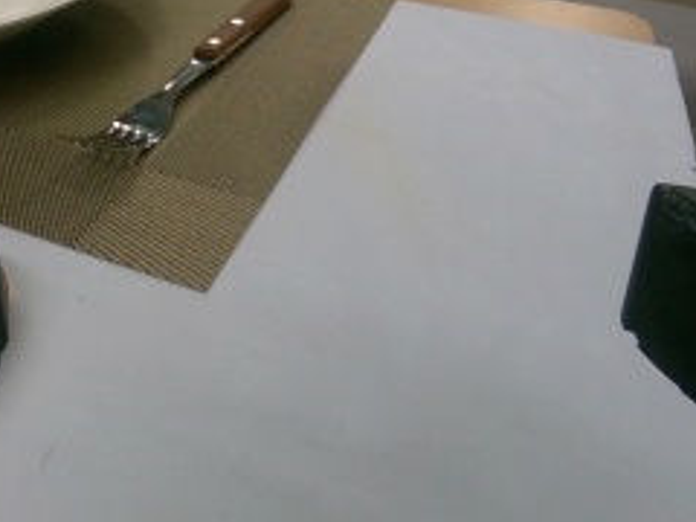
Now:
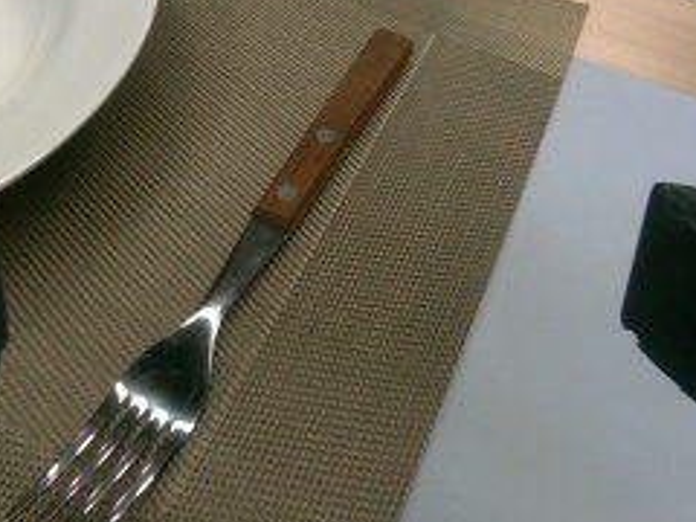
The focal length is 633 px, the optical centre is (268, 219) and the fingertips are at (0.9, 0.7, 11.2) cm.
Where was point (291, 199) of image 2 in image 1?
[217, 44]
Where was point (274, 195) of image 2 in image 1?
[206, 43]
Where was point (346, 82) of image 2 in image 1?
[251, 3]
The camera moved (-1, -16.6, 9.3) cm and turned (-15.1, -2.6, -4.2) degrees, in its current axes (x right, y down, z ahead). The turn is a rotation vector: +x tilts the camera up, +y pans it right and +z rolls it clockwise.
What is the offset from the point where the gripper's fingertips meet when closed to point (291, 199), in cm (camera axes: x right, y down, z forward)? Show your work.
In image 1: (217, 44)
Lens distortion: small
Without the rotation = (217, 44) rotated by (15.1, 2.6, 4.2) degrees = (263, -157)
Disparity in y = -157 - 199 = -356 px
Pixels from centre = -157 - 219 = -376 px
Depth = (focal length * move down - pixels from centre * move ahead) / disparity = (633 * (-16.6) - (-376) * 9.3) / (-356) = (-10507.8 - (-3496.8)) / (-356) = -7011 / (-356) = 19.7 cm
Right of the camera = (x - centre x) * depth / focal length = (291 - 268) * 19.7 / 633 = 0.7 cm
Down from the camera = (y - centre y) * depth / focal length = (199 - 219) * 19.7 / 633 = -0.6 cm
From the fingertips = (right, down, depth) - fingertips = (0.7, -0.6, 19.7) - (0.9, 0.7, 11.2) = (-0.2, -1.3, 8.5) cm
Would closing now pinch that exact spot? no
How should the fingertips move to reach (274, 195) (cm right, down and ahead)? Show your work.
In image 1: (206, 43)
Lens distortion: small
Without the rotation = (206, 43) rotated by (15.1, 2.6, 4.2) degrees = (251, -159)
Disparity in y = -159 - 195 = -354 px
Pixels from centre = -159 - 219 = -378 px
Depth = (focal length * move down - pixels from centre * move ahead) / disparity = (633 * (-16.6) - (-378) * 9.3) / (-354) = (-10507.8 - (-3515.4)) / (-354) = -6992.4 / (-354) = 19.8 cm
Right of the camera = (x - centre x) * depth / focal length = (274 - 268) * 19.8 / 633 = 0.2 cm
Down from the camera = (y - centre y) * depth / focal length = (195 - 219) * 19.8 / 633 = -0.8 cm
From the fingertips = (right, down, depth) - fingertips = (0.2, -0.8, 19.8) - (0.9, 0.7, 11.2) = (-0.7, -1.5, 8.6) cm
Would closing now pinch that exact spot? no
